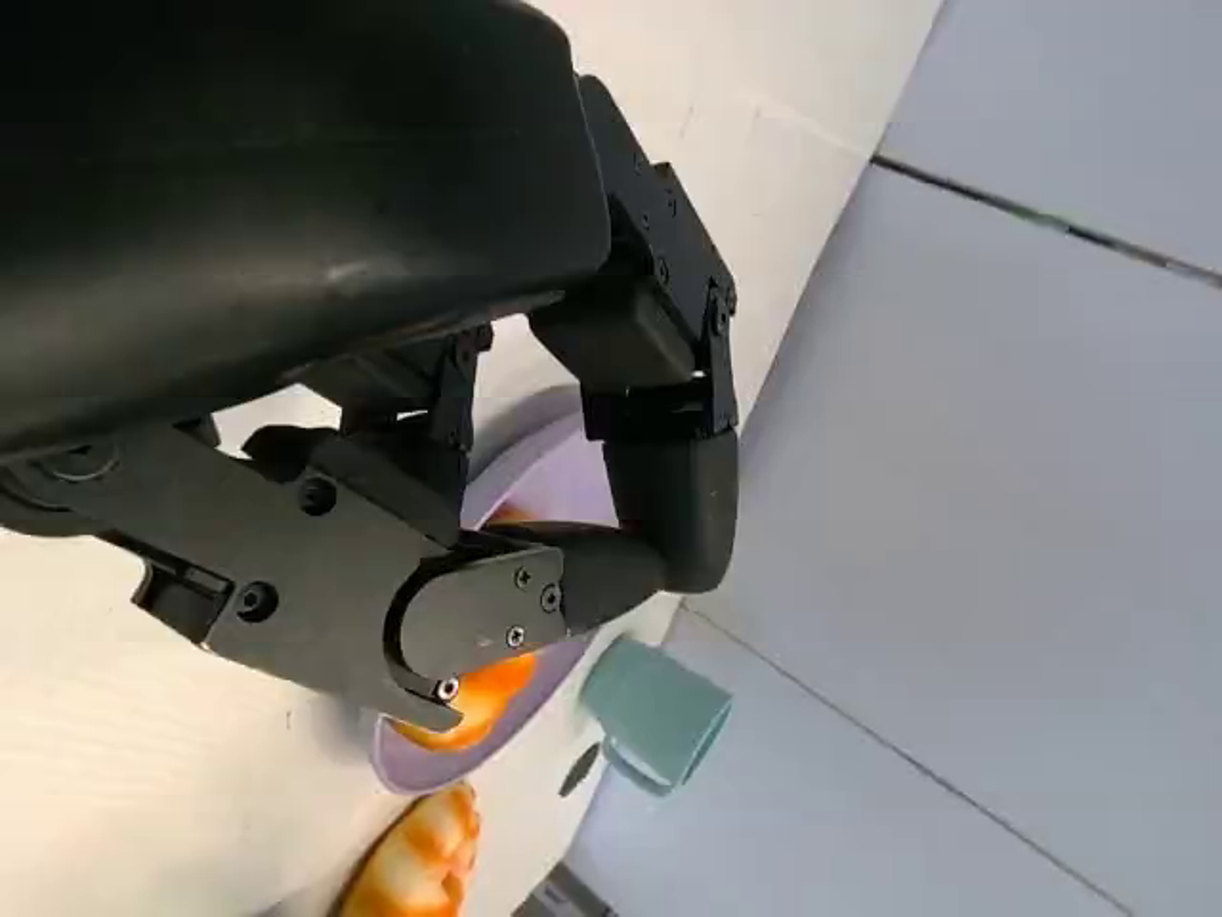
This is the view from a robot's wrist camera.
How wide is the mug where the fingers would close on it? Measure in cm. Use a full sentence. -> From the image, the width of the mug is estimated at 9.8 cm.
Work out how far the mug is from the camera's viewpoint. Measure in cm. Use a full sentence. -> From the viewpoint of this photo, the mug is 52.3 cm away.
